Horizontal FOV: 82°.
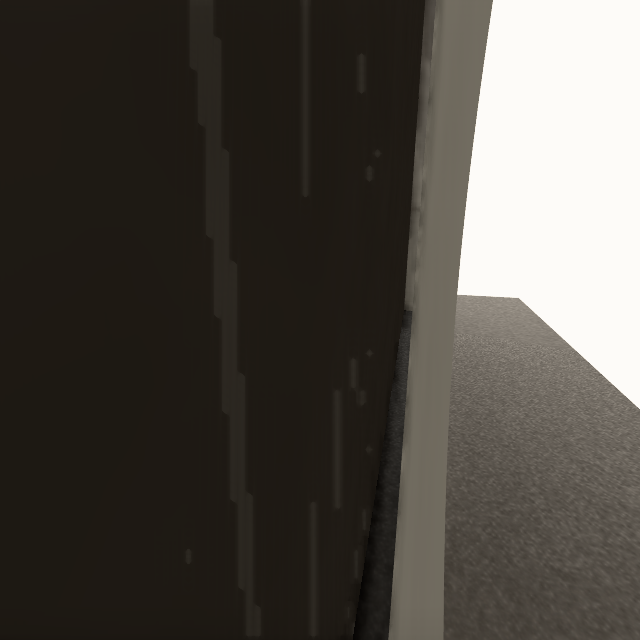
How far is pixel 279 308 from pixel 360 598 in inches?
50.20

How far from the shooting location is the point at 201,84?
163mm

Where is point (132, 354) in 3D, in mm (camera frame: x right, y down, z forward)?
(-69, 13, 135)

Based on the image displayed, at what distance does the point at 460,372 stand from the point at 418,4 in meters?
2.400

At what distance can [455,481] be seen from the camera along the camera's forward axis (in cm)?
167.3

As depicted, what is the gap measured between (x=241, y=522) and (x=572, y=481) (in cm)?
196.2

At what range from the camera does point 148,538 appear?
0.151 metres

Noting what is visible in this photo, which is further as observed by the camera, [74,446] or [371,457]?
[371,457]

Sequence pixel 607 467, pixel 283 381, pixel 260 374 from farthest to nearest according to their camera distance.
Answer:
pixel 607 467 → pixel 283 381 → pixel 260 374

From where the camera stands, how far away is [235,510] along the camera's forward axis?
0.754 feet

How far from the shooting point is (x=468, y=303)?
476.8cm

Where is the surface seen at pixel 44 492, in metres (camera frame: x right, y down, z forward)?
(-0.079, 0.049, 0.105)

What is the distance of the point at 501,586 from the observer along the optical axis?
1.209 metres

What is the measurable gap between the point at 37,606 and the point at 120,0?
0.186 metres

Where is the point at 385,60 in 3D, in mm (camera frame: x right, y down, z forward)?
(145, -574, 814)

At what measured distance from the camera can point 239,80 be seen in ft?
0.642

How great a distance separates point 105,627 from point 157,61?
0.206 meters

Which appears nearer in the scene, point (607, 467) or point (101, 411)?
point (101, 411)

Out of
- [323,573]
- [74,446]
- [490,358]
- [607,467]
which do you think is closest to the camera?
[74,446]

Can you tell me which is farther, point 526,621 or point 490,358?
point 490,358

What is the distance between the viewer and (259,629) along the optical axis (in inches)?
11.37

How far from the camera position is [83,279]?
11.2 cm
